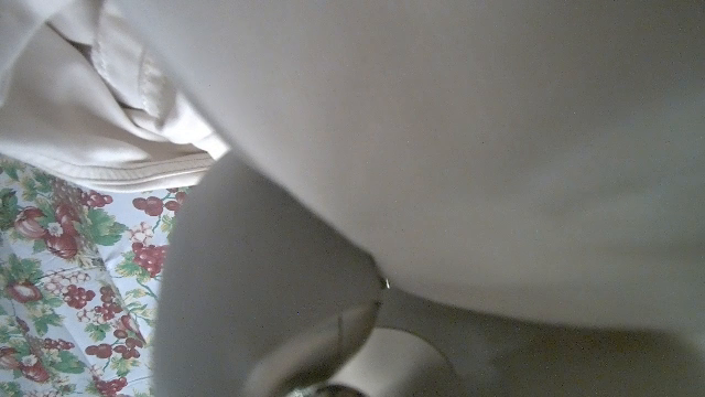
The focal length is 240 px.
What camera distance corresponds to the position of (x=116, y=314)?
1.795ft

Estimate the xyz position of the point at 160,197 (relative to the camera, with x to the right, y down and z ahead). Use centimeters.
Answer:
(-38.5, -1.4, 50.4)

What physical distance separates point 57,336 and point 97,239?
0.846 feet

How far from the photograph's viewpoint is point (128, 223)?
508 millimetres

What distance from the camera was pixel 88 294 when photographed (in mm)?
529

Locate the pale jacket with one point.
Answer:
[441, 145]

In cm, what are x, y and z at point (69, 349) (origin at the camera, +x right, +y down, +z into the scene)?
(-63.7, 30.2, 56.4)

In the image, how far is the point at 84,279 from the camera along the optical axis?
20.22 inches

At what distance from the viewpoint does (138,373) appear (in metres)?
0.608

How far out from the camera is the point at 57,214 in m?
0.467

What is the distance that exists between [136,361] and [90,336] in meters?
0.107

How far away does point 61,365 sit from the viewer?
0.578 m

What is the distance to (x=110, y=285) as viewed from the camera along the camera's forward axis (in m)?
0.530
